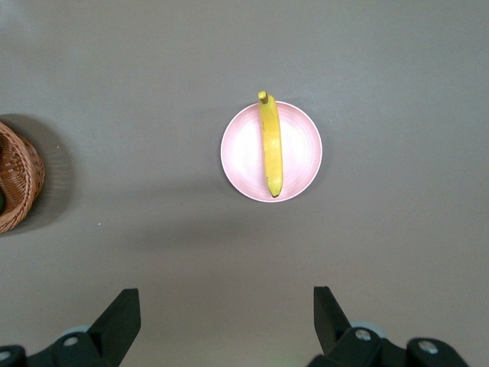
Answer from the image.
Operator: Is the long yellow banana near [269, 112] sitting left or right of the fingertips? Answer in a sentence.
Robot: Pretty sure it's right.
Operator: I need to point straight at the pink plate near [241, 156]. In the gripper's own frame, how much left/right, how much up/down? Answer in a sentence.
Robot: To line the gripper up with the pink plate near [241, 156] in its own frame, it should move 0.6 centimetres right and 6.6 centimetres up.
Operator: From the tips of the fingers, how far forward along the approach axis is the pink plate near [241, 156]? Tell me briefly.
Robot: Close to 43.9 centimetres.
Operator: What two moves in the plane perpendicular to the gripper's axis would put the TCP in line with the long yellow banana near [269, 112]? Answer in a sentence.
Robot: Move the gripper 5.5 centimetres right and 14.4 centimetres up.
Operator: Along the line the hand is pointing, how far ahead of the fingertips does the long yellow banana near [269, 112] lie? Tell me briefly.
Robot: Roughly 37.6 centimetres ahead of the tips.
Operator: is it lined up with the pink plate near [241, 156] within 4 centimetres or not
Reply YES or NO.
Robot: NO
